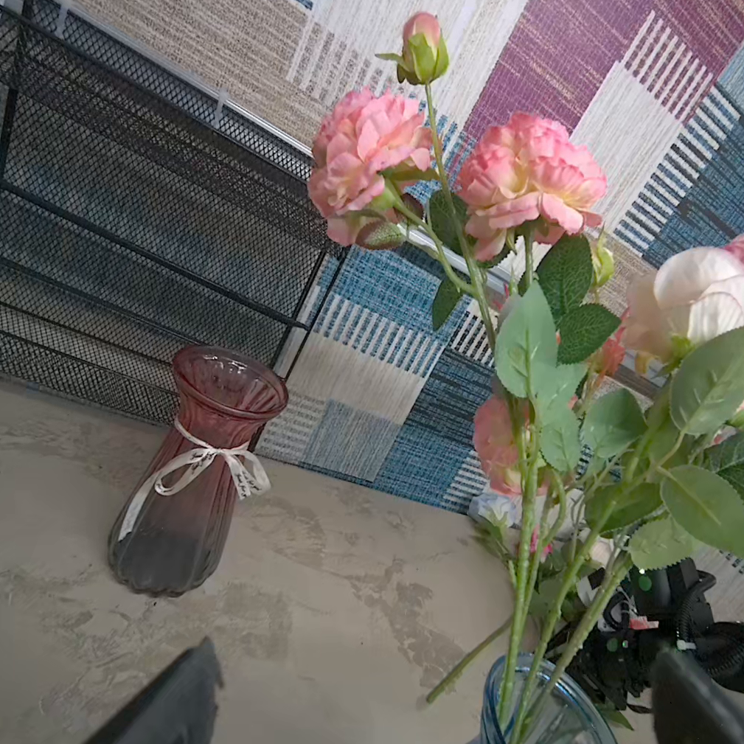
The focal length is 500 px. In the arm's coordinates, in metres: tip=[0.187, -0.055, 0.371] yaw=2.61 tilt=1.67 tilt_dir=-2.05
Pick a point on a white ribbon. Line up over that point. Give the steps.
White ribbon: at (249, 474)
Where the gripper would land: below the image
Gap right in the image ≈ -0.075 m
Gap up in the image ≈ 0.319 m
Image right, in the arm's axes = (cos(yaw), sin(yaw)) = (cos(2.61), sin(2.61)) = (-0.862, 0.507)
Image up, in the arm's axes = (-sin(yaw), cos(yaw)) = (-0.507, -0.862)
Move = gap right * image right + gap up * image up = -0.075 * (-0.862, 0.507) + 0.319 * (-0.507, -0.862) = (-0.097, -0.313) m
Target = tip + move = (0.187, -0.055) + (-0.097, -0.313) = (0.090, -0.368) m
Length of the move = sqrt((-0.097)^2 + (-0.313)^2) = 0.328 m
Lined up to begin with (within 0.02 m)? 0.328 >= 0.02, so no
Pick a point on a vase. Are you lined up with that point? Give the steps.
Vase: at (205, 471)
Where the gripper would land: below the image
Gap right in the image ≈ -0.109 m
Gap up in the image ≈ 0.313 m
Image right, in the arm's axes = (cos(yaw), sin(yaw)) = (cos(2.61), sin(2.61)) = (-0.862, 0.507)
Image up, in the arm's axes = (-sin(yaw), cos(yaw)) = (-0.507, -0.862)
Move = gap right * image right + gap up * image up = -0.109 * (-0.862, 0.507) + 0.313 * (-0.507, -0.862) = (-0.065, -0.325) m
Target = tip + move = (0.187, -0.055) + (-0.065, -0.325) = (0.122, -0.380) m
Length of the move = sqrt((-0.065)^2 + (-0.325)^2) = 0.331 m
Lined up (within 0.02 m)? 0.331 >= 0.02, so no
